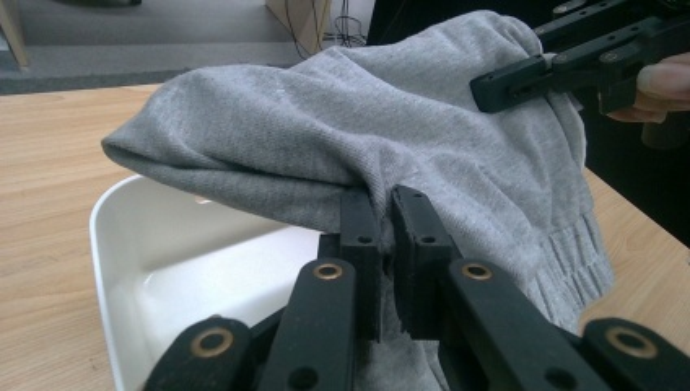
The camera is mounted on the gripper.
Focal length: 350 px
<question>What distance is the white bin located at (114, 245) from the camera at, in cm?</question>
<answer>Estimated at 22.1 cm.</answer>
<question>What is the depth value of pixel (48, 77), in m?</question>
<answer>About 1.207 m.</answer>
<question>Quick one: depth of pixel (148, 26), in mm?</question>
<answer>The depth is 1564 mm.</answer>
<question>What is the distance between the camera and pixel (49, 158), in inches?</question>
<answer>Depth: 12.7 in.</answer>
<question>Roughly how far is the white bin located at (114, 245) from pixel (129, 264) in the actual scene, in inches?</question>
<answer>Around 1.8 in.</answer>
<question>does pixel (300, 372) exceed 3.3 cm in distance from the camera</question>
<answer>Yes</answer>
